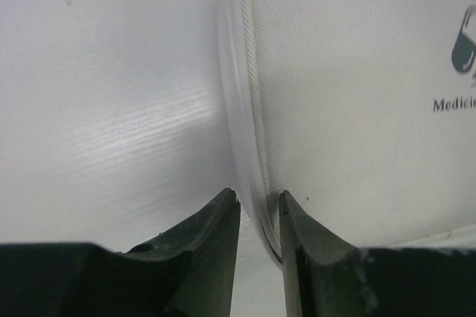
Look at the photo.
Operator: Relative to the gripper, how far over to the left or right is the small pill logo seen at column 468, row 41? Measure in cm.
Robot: Taken left-right from the claw, the small pill logo seen at column 468, row 41 is located 14.8cm right.
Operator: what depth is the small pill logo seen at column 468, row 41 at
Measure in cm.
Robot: In this image, the depth of the small pill logo seen at column 468, row 41 is roughly 20.3cm.
